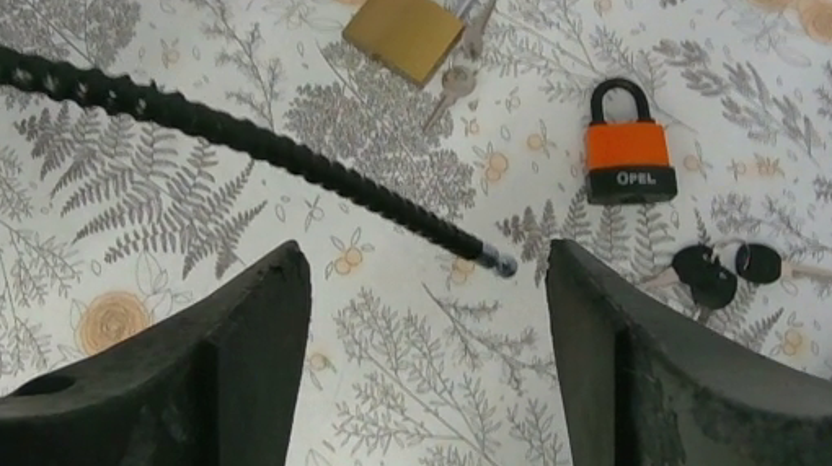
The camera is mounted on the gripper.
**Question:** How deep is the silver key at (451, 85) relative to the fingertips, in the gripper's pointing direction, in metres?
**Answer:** In the gripper's forward direction, the gap from the tips to the silver key at (451, 85) measures 0.218 metres.

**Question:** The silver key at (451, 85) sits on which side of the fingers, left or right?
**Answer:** To bring the tool in line with the silver key at (451, 85), nudge it right.

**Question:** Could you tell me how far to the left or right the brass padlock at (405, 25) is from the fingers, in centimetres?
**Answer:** To be in line with the brass padlock at (405, 25), the fingertips should slide 1.4 centimetres left.

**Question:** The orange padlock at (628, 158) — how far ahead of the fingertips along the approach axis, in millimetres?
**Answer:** The remaining forward travel before the fingers are even with the orange padlock at (628, 158) is 162 millimetres.

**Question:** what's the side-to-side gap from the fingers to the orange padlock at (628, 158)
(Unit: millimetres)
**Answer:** The horizontal offset in the image from the tool tip to the orange padlock at (628, 158) is 106 millimetres right.

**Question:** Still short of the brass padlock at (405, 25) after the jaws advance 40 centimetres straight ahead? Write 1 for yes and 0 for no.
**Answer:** 0

